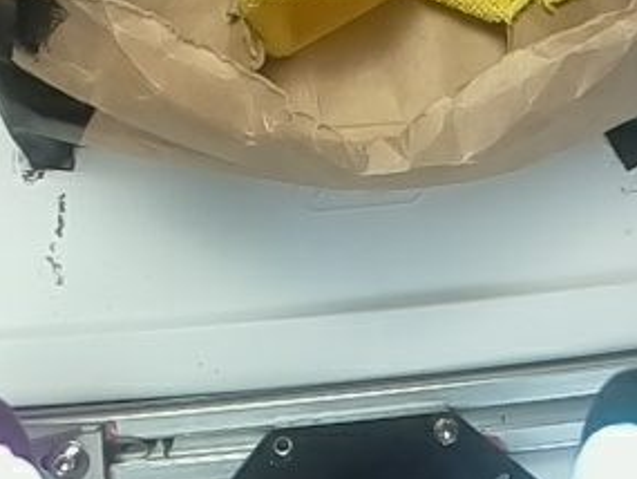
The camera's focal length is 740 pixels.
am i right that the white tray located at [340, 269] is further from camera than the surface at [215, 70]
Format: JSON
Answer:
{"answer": true}
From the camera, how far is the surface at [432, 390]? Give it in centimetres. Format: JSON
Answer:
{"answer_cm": 28.7}
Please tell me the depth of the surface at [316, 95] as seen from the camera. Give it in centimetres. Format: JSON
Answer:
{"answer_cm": 28.7}
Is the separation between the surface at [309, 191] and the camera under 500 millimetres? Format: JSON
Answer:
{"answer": true}
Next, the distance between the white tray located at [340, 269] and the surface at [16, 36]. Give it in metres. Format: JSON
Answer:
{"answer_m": 0.153}
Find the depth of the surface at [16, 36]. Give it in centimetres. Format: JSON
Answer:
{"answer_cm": 17.4}
